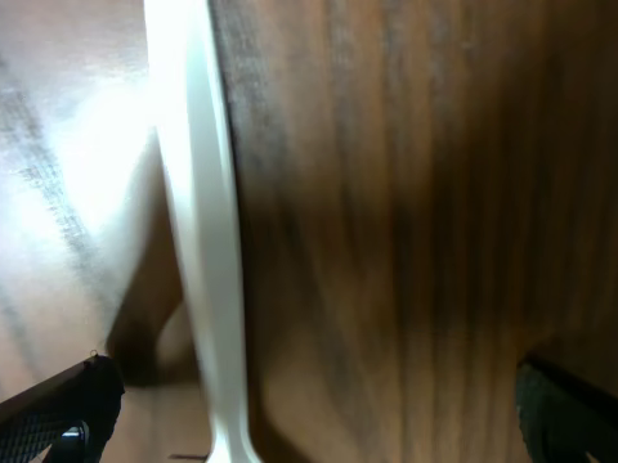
Question: Please report the distance between the lens and pixel [294, 310]. A rough figure will do. Write numbers in words.
Answer: nine centimetres

Question: Taking 17 centimetres as the threshold, is pixel [125, 313] beyond it from the camera? Write 1 for yes and 0 for no.
Answer: 0

Question: For this image, determine the depth of pixel [321, 28]. A rough figure will do. Write numbers in words.
Answer: six centimetres

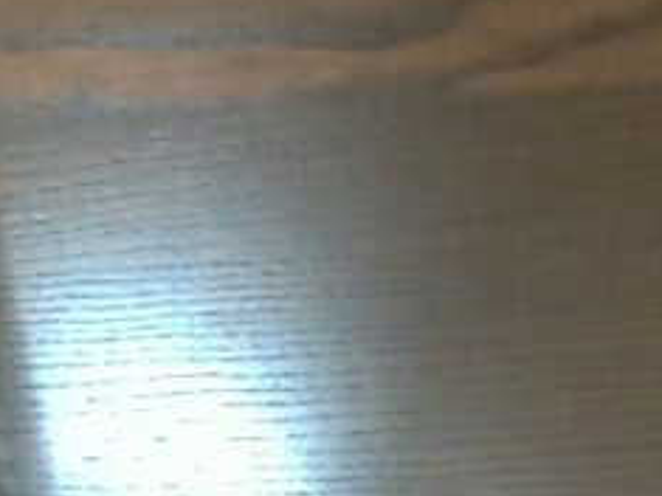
Question: Please report the distance between the lens and pixel [176, 339]. A rough figure will do. Write numbers in words.
Answer: twenty-eight centimetres

Question: Taking 10 centimetres as the threshold, is pixel [263, 94] beyond it from the camera? Write 1 for yes and 0 for no.
Answer: 1

Question: For this image, determine the depth of pixel [218, 331]. A rough figure will do. Write numbers in words.
Answer: twenty-eight centimetres

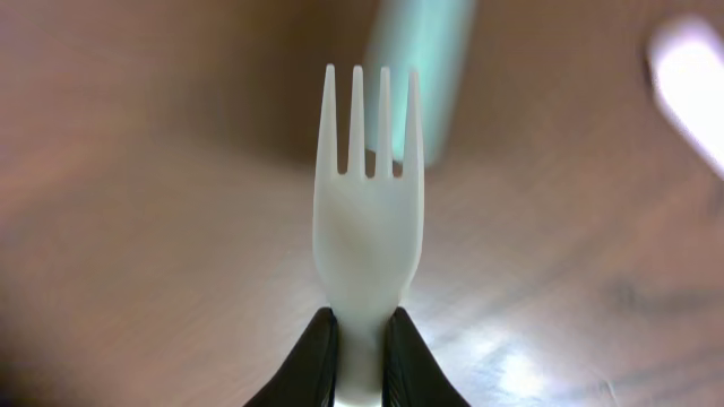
Question: Please report the distance between the lens and pixel [444, 22]. A rough figure will do. Write numbers in words.
Answer: sixteen centimetres

Question: Taking 40 centimetres as the threshold, is pixel [233, 150] beyond it from the camera? Write 1 for yes and 0 for no.
Answer: 0

Question: For this image, determine the depth of pixel [439, 150]. A rough figure will do. Write numbers in words.
Answer: sixteen centimetres

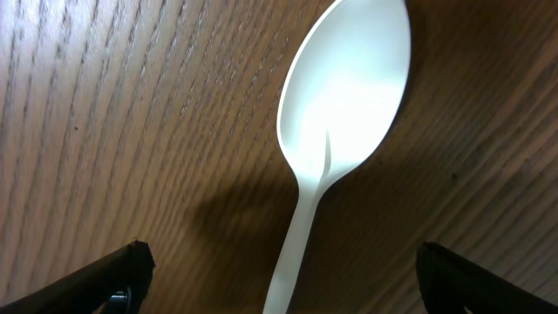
Question: Please report the distance between the lens and pixel [273, 178]. A rough figure will do. Write numbers in words.
Answer: eleven centimetres

Question: Taking 7 centimetres as the threshold, is pixel [57, 97] beyond it from the camera? Write 1 for yes and 0 for no.
Answer: 1

Question: For this image, determine the depth of pixel [235, 226]. A rough figure will do. Write numbers in words.
Answer: twelve centimetres

